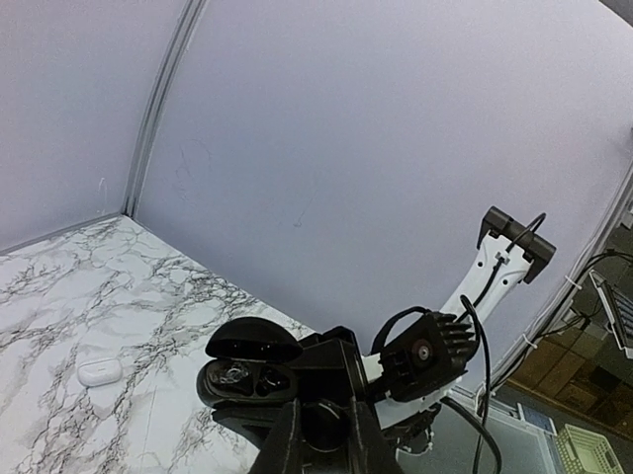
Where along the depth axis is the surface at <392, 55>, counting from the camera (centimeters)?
56.3 centimetres, roughly.
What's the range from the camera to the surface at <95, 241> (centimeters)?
Its depth is about 61.4 centimetres.
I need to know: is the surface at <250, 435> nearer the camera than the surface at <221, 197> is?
yes
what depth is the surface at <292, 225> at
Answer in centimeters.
That's 70.9 centimetres.
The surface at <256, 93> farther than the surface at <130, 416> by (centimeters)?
The surface at <256, 93> is farther by 30.3 centimetres.
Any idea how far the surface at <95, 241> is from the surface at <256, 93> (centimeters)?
That's roughly 47.5 centimetres.
